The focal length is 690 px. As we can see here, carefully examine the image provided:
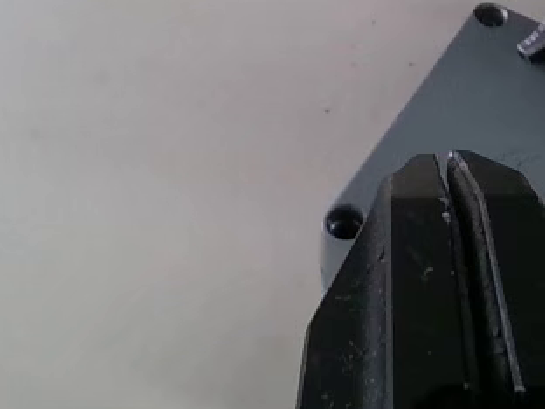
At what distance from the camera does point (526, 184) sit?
0.07 m

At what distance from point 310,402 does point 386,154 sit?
8.1 cm

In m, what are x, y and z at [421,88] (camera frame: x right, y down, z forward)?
(0.031, -0.024, 0.141)

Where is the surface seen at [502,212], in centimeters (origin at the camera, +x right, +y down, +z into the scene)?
(2.4, 0.1, 7.0)

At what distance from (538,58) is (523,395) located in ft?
0.34

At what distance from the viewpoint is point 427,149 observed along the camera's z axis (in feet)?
0.44

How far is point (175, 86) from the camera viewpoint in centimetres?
22.7

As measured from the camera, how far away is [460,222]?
2.97 inches

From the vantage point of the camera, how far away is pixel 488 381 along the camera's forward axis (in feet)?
0.20

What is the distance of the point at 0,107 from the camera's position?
23.0cm

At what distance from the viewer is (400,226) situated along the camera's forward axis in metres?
0.07

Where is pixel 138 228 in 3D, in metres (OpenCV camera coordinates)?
(-0.036, 0.006, 0.202)

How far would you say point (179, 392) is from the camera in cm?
17.7

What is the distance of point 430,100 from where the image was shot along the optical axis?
13.9 cm
